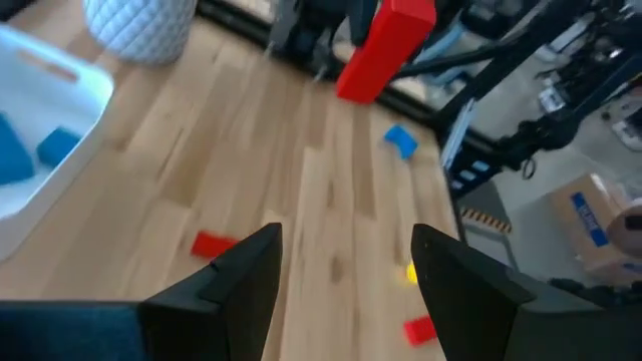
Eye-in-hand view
- gripper line to the red bar at (404,20), vertical (wrist cam): Up by 0.077 meters.
- the blue block at (58,143) left-right offset: Left by 0.273 meters.
- the red bar at (404,20) left/right of gripper: Right.
